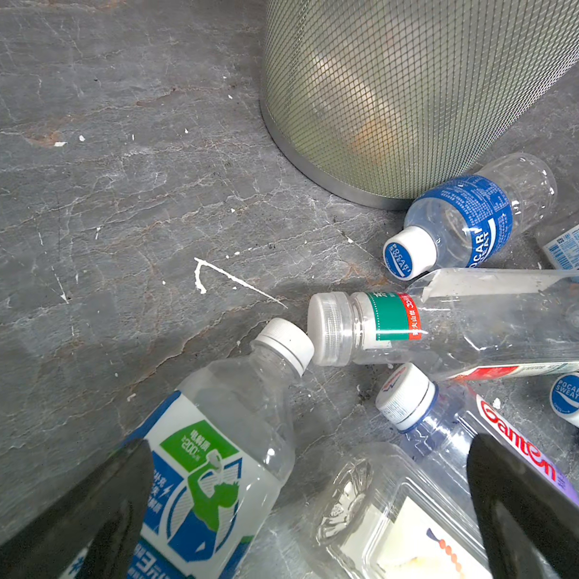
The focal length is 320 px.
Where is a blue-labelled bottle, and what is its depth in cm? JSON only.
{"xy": [470, 221], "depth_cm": 21.6}
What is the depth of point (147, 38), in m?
0.296
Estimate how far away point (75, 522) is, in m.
0.067
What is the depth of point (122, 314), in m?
0.193
